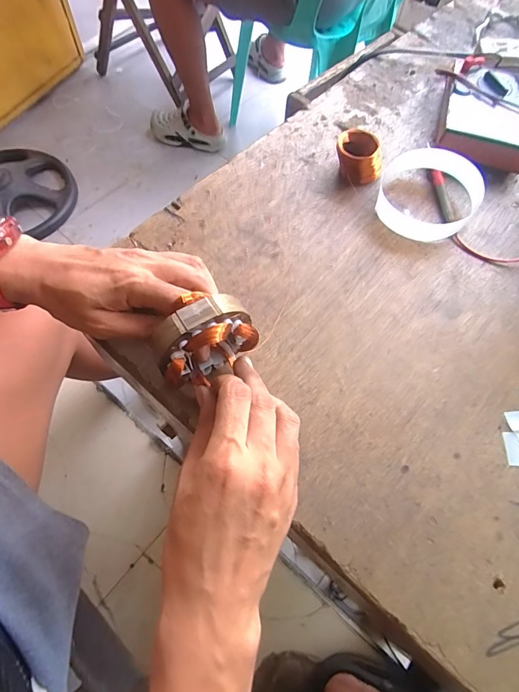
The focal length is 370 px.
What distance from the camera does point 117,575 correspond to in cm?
64.7

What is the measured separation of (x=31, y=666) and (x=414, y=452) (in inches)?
14.13

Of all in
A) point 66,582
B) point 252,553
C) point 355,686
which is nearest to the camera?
point 252,553

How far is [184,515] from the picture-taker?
0.21 metres

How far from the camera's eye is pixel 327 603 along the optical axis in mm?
651

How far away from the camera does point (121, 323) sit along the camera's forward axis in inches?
10.58

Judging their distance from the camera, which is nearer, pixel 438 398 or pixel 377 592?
pixel 377 592

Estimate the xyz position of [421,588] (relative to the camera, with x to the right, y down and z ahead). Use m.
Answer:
(0.106, 0.158, 0.242)

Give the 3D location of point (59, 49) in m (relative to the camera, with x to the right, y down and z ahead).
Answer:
(-0.741, -1.098, 1.372)

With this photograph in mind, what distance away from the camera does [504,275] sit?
35.4cm

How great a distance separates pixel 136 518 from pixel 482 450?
0.62m

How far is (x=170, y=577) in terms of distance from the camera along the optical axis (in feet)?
0.68

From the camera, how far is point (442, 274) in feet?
1.16

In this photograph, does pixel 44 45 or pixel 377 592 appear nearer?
pixel 377 592

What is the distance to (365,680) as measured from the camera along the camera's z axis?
548 mm

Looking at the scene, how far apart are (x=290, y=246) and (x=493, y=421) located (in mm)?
229

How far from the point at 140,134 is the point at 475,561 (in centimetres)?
155.8

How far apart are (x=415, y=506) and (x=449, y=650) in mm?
82

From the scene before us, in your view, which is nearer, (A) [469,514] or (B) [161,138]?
(A) [469,514]

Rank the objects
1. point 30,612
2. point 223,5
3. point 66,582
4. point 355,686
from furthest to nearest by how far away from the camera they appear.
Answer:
point 223,5, point 355,686, point 66,582, point 30,612

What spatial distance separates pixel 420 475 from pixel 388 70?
0.51 meters

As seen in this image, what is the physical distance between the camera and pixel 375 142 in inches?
14.78

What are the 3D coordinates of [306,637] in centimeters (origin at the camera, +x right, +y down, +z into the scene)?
(7.8, 48.9, 62.2)
